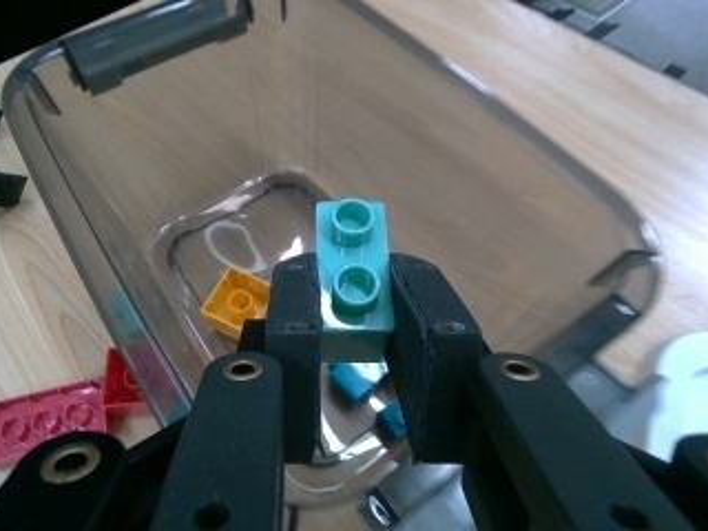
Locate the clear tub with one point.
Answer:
(554, 189)

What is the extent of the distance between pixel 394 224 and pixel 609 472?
0.848ft

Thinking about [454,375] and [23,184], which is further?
[23,184]

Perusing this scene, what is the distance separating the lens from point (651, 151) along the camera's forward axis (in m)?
0.37

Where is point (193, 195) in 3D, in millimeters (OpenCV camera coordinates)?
(-108, -47, 314)

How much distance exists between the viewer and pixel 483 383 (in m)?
0.07

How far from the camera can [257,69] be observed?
0.913 ft

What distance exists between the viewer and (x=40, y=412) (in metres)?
0.23

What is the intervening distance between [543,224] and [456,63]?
0.26m

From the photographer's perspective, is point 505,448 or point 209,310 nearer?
point 505,448

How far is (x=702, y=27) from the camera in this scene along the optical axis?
154.8 centimetres

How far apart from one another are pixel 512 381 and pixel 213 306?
8.18 inches

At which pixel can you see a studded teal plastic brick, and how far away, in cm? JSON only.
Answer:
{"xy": [355, 284], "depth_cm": 9.8}

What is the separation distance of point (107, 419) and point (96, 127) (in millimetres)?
149

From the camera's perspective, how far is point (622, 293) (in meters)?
0.15

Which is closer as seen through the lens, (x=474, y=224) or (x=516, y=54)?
(x=474, y=224)

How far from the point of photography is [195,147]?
0.29m

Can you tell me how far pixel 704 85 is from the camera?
1.40m

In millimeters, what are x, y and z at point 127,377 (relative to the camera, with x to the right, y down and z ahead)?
(-116, 57, 236)
